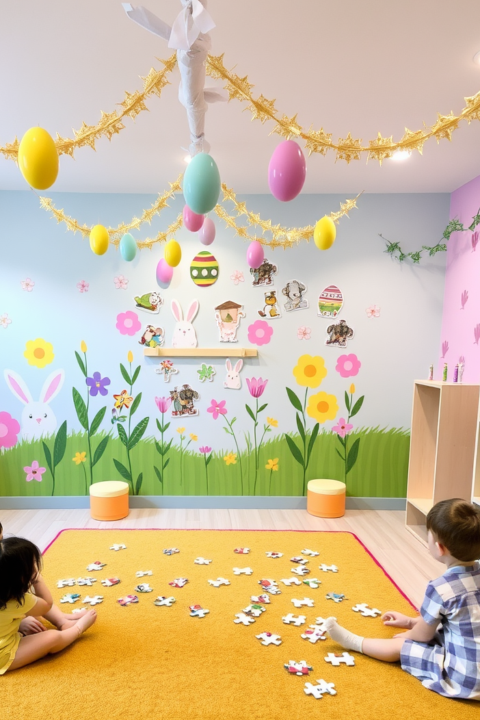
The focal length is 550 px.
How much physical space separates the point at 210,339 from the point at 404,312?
1.60 m

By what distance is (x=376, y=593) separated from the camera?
2.95 meters

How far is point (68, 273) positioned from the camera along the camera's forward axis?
174 inches

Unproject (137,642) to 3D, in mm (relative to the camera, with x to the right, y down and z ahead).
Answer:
(-469, 1286, 2363)

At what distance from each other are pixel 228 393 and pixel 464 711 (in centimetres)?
289

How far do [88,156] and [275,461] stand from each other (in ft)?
8.84

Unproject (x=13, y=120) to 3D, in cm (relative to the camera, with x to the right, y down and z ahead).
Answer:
(-122, -127, 298)

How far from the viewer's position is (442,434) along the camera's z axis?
12.0 ft

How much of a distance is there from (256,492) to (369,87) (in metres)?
3.07

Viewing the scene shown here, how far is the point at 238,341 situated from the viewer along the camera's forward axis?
454 cm

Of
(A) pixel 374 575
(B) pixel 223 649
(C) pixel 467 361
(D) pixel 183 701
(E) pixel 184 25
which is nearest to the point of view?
(E) pixel 184 25

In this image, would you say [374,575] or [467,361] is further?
[467,361]

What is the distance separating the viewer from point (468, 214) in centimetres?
421

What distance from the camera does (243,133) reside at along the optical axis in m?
3.16

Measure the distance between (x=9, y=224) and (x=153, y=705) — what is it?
371 centimetres

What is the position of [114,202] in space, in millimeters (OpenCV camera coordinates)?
(-1014, -1248, 4445)

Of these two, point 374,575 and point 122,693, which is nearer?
point 122,693

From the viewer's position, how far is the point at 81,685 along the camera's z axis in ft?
6.71

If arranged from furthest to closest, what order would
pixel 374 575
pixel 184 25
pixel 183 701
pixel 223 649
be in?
1. pixel 374 575
2. pixel 223 649
3. pixel 183 701
4. pixel 184 25

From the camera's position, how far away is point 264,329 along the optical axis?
4.55 meters

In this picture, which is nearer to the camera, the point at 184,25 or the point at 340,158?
the point at 184,25

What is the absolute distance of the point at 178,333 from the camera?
448 centimetres

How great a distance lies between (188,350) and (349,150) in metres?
2.53
